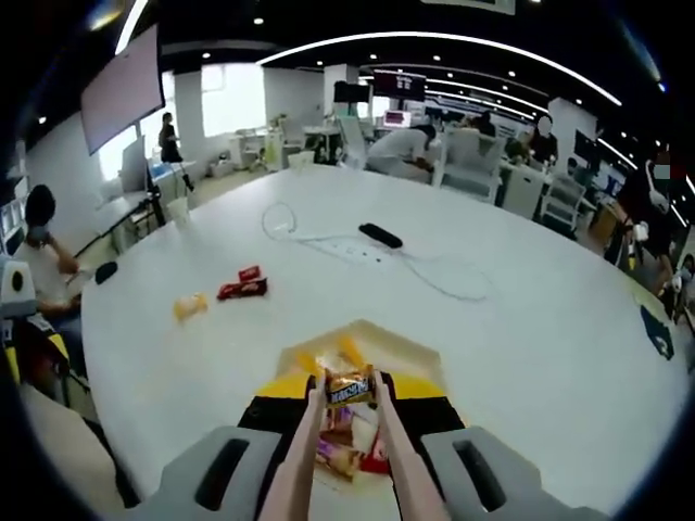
sensor-to-pixel 336,453 distance (m):
0.175
estimated depth of pixel 406,348 (m):
0.273
pixel 204,177 z distance from camera (m):
3.873
less depth (pixel 390,134 vs pixel 443,160):
pixel 443,160
deeper object, pixel 462,385 vs pixel 436,275:
pixel 436,275
